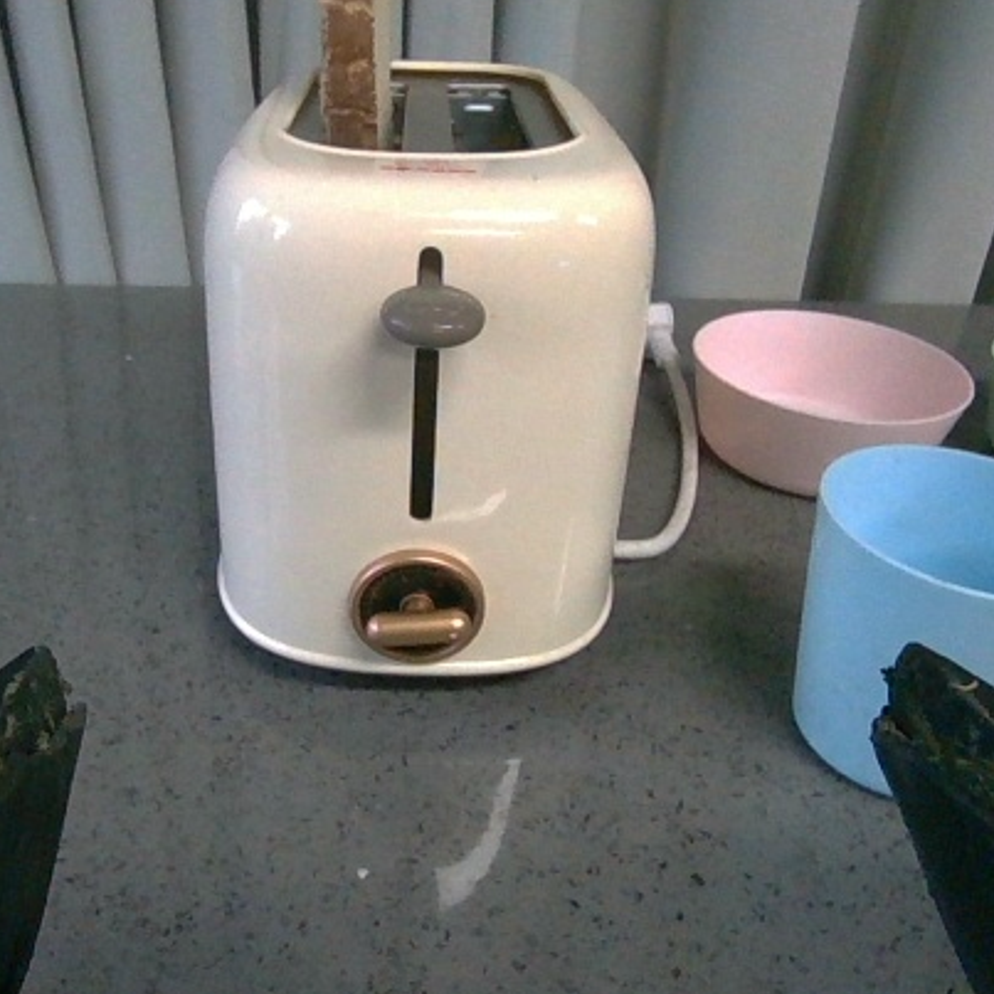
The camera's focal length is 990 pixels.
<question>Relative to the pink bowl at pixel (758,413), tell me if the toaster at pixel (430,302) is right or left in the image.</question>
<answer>Left</answer>
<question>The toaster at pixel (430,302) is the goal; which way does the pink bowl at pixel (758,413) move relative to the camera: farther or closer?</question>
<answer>Closer</answer>
